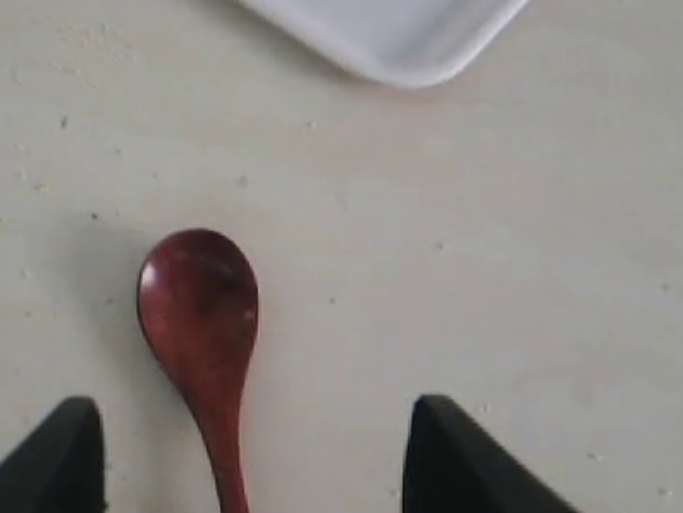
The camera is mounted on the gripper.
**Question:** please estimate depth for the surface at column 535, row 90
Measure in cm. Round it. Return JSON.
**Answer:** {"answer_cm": 34}

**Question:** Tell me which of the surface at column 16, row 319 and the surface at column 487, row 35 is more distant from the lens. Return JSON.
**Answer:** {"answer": "surface at column 487, row 35"}

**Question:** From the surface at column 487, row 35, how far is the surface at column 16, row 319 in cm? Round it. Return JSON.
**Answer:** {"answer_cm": 21}

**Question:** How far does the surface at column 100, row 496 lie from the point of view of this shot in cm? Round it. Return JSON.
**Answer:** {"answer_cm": 11}

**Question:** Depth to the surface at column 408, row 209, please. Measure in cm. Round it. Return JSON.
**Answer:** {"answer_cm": 31}

